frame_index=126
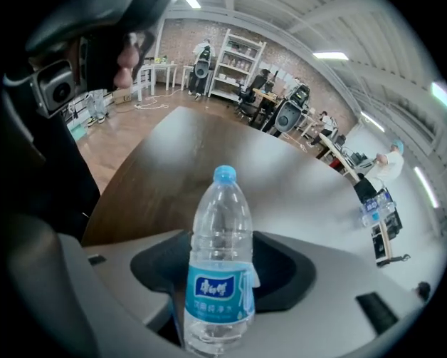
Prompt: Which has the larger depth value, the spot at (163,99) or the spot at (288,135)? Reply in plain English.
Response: Looks like the spot at (288,135).

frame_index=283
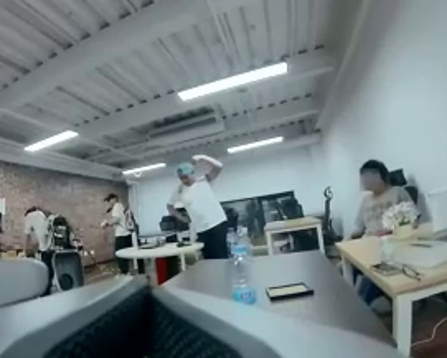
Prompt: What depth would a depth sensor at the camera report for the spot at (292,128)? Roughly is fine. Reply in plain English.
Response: About 5.8 metres from the camera.

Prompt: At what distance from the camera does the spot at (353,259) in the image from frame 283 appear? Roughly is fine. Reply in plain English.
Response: The spot at (353,259) in the image from frame 283 sits about 1.3 metres away.

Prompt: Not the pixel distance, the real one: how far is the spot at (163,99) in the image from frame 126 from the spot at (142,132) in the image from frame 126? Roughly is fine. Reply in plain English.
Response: Looks like 1.5 metres.

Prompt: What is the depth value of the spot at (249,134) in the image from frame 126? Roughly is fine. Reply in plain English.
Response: 0.3 metres.

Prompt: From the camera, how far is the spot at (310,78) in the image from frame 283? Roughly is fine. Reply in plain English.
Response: Maybe 4.4 metres.

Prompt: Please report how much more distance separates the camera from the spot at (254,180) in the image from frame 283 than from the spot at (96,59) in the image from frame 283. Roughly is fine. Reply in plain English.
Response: It's 3.9 metres deeper.

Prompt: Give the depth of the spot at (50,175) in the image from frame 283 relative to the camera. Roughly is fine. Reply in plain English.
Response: 4.7 metres from the camera.

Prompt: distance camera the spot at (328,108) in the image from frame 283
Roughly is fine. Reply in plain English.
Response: 4.6 metres.

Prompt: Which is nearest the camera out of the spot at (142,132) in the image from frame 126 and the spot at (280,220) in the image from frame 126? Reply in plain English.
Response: The spot at (280,220) in the image from frame 126 is in front.

